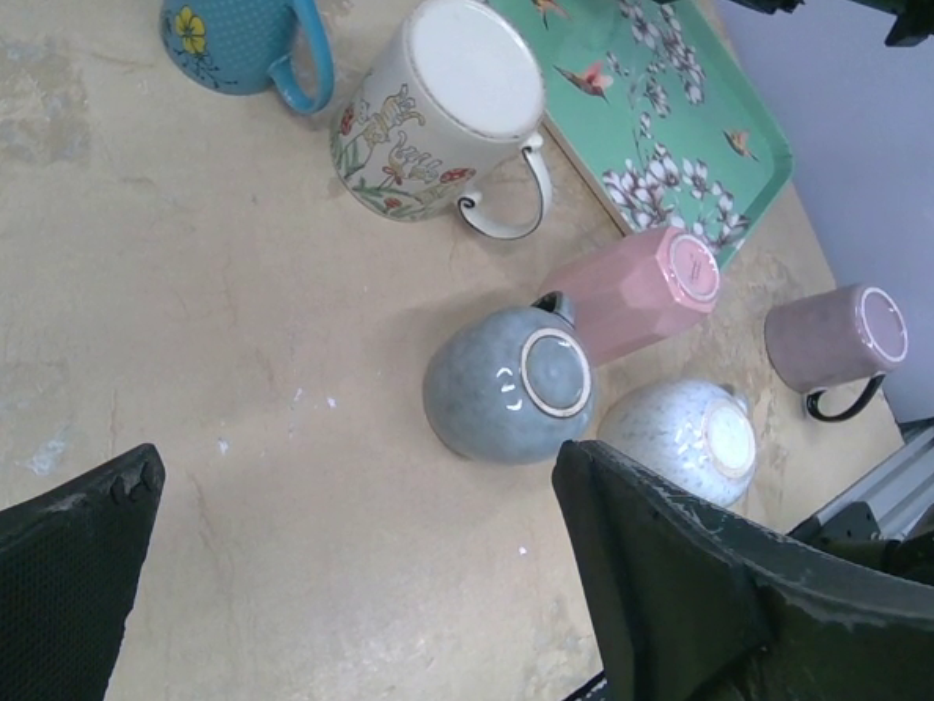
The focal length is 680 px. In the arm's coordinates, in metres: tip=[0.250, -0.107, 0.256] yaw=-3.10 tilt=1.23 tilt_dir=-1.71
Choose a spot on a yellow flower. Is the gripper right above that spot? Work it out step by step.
Yellow flower: pixel (189, 25)
Where the gripper would land: (177, 535)
Offset right in the image: about -0.036 m
Offset up in the image: about 0.283 m
Image right, in the arm's axes = (cos(yaw), sin(yaw)) = (cos(-3.10), sin(-3.10)) = (-0.999, -0.042)
Image up, in the arm's axes = (-sin(yaw), cos(yaw)) = (0.042, -0.999)
Move = offset right * image right + offset up * image up = -0.036 * (-0.999, -0.042) + 0.283 * (0.042, -0.999) = (0.048, -0.281) m
New position = tip + move = (0.250, -0.107) + (0.048, -0.281) = (0.298, -0.388) m
Length of the move = sqrt(0.048^2 + (-0.281)^2) = 0.285 m
Lined up (within 0.02 m)? 0.285 >= 0.02, so no
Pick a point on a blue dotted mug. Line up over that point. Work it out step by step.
Blue dotted mug: pixel (239, 2)
Where the gripper would land: (177, 535)
Offset right in the image: about -0.014 m, ignoring height (the point only appears right of the landing spot because of the viewpoint)
Offset up in the image: about 0.279 m
Image right, in the arm's axes = (cos(yaw), sin(yaw)) = (cos(-3.10), sin(-3.10)) = (-0.999, -0.042)
Image up, in the arm's axes = (-sin(yaw), cos(yaw)) = (0.042, -0.999)
Move = offset right * image right + offset up * image up = -0.014 * (-0.999, -0.042) + 0.279 * (0.042, -0.999) = (0.026, -0.278) m
New position = tip + move = (0.250, -0.107) + (0.026, -0.278) = (0.276, -0.385) m
Length of the move = sqrt(0.026^2 + (-0.278)^2) = 0.279 m
Lined up before the move (within 0.02 m)? 0.279 >= 0.02, so no
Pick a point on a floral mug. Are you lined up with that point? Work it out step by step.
Floral mug: pixel (439, 120)
Where the gripper would land: (177, 535)
Offset right in the image: about 0.096 m
Offset up in the image: about 0.220 m
Image right, in the arm's axes = (cos(yaw), sin(yaw)) = (cos(-3.10), sin(-3.10)) = (-0.999, -0.042)
Image up, in the arm's axes = (-sin(yaw), cos(yaw)) = (0.042, -0.999)
Move = offset right * image right + offset up * image up = 0.096 * (-0.999, -0.042) + 0.220 * (0.042, -0.999) = (-0.087, -0.224) m
New position = tip + move = (0.250, -0.107) + (-0.087, -0.224) = (0.163, -0.331) m
Length of the move = sqrt((-0.087)^2 + (-0.224)^2) = 0.240 m
Lined up (within 0.02 m)? 0.240 >= 0.02, so no
